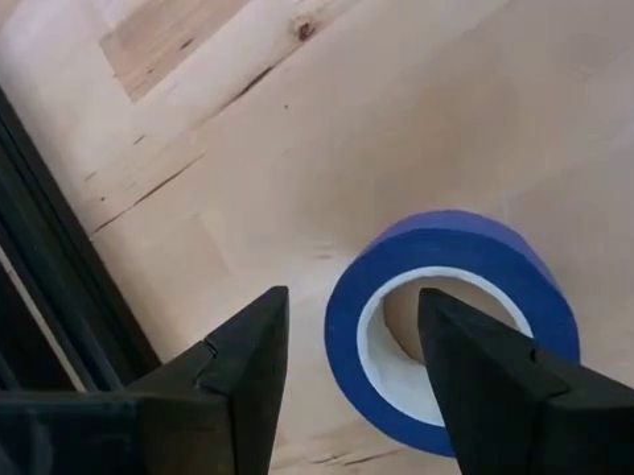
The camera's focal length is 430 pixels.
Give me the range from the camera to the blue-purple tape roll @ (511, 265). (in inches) approximately 3.7 inches
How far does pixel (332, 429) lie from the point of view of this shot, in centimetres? approximately 14.9 centimetres
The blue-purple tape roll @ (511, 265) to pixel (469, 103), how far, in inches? approximately 1.8 inches
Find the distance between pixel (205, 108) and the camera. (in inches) approximately 5.6 inches
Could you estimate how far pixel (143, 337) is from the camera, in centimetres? approximately 16.7 centimetres
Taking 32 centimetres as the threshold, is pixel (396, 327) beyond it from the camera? nope
